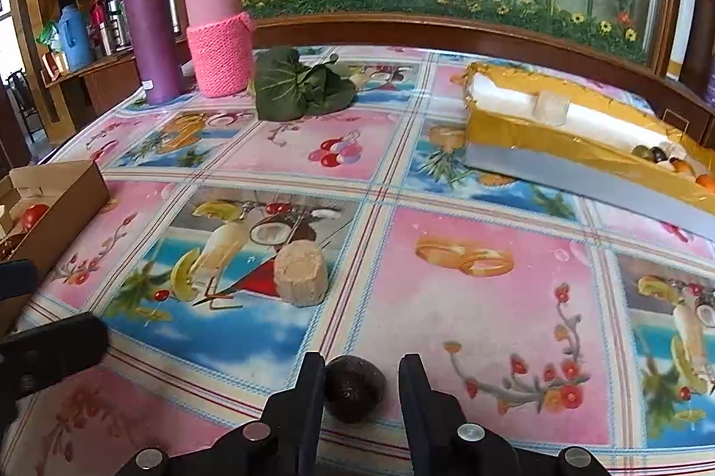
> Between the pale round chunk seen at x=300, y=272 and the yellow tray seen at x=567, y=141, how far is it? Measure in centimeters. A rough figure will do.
19 cm.
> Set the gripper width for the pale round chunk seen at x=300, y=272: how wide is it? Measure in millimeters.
25 mm.
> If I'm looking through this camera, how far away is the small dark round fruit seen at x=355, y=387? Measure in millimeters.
126 mm.
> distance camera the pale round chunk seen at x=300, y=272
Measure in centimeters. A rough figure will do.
16 cm.
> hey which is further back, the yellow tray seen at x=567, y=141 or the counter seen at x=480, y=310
The yellow tray.
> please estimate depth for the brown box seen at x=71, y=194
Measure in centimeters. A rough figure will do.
20 cm.
